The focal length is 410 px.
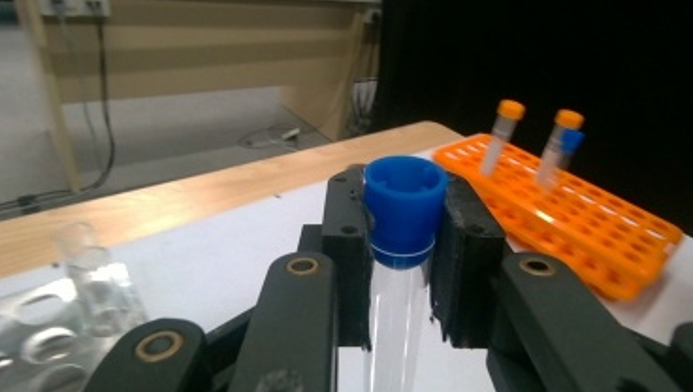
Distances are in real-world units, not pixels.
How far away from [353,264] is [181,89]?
5.282 feet

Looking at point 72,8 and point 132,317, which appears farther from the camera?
point 72,8

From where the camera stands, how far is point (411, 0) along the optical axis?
4.490 ft

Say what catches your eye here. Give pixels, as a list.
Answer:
- blue-capped tube (402, 255)

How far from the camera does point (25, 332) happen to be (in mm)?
183

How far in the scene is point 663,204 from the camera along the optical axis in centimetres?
91.2

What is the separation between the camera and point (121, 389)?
5.0cm

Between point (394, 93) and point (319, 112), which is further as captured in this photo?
point (319, 112)

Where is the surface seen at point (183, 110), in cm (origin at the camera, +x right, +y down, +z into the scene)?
(-85.5, -45.1, 216.0)

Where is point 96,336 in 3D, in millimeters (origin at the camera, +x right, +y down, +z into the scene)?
(-114, 64, 187)

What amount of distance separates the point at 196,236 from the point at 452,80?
4.128ft

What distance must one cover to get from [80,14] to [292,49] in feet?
2.47

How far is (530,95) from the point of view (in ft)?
3.84

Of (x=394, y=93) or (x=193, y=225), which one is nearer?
(x=193, y=225)

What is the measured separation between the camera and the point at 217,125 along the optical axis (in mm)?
2070

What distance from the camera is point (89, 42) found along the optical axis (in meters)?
1.26

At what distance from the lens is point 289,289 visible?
66 mm

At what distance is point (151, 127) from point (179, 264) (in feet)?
6.04
